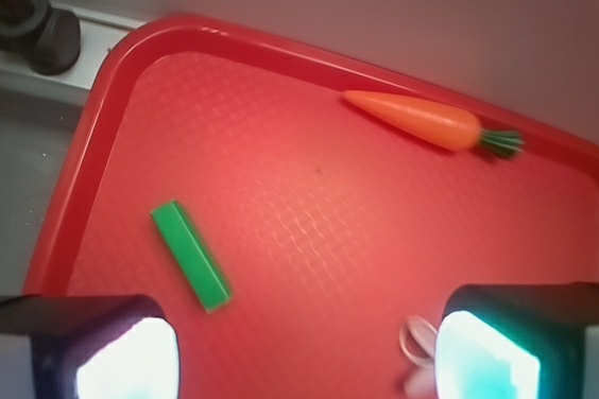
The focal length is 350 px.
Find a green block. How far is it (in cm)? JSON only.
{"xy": [181, 235], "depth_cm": 19.1}
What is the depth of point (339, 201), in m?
0.23
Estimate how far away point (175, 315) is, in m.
0.20
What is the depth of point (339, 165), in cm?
23.5
